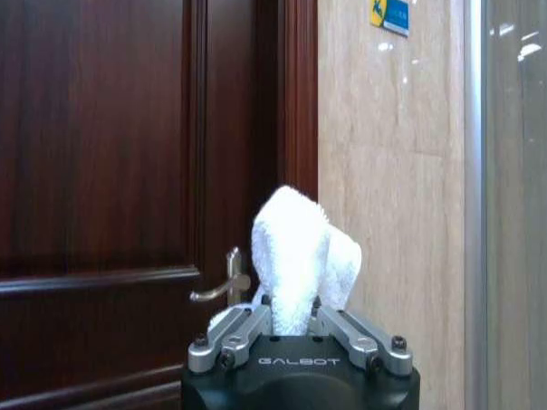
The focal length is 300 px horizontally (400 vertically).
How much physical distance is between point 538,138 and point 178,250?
2.790ft

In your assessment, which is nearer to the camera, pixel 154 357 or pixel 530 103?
pixel 154 357

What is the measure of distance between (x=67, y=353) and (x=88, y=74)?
36.5 cm

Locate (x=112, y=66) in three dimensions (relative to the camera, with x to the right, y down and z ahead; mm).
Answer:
(-292, -189, 535)

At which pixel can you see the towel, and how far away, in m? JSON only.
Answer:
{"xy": [298, 251], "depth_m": 0.187}

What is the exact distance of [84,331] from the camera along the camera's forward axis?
0.515 metres

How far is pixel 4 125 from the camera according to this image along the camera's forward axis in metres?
0.469

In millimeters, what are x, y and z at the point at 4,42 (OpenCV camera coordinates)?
(-427, -194, 470)

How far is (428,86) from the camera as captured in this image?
75.2 centimetres

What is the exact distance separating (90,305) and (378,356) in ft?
1.789

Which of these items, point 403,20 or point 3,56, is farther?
point 403,20

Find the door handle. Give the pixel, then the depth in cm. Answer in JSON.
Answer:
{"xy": [235, 282], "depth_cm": 60.6}

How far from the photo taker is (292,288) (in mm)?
181

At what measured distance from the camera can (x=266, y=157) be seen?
617 millimetres

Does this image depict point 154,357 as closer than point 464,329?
Yes

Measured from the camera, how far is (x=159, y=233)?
57.0 cm

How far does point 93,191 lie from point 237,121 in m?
0.291

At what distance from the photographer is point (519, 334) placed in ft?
2.371

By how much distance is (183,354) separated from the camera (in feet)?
1.922
